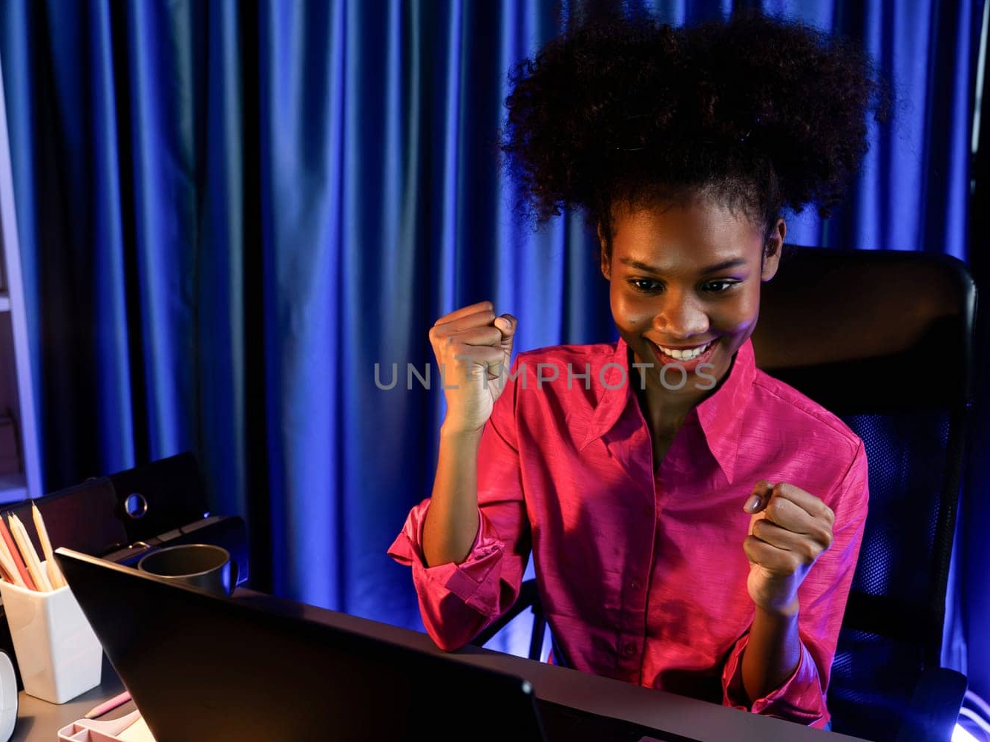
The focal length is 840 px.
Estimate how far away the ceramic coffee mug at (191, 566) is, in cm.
87.5
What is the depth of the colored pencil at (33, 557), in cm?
83.9
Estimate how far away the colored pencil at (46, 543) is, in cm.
84.9
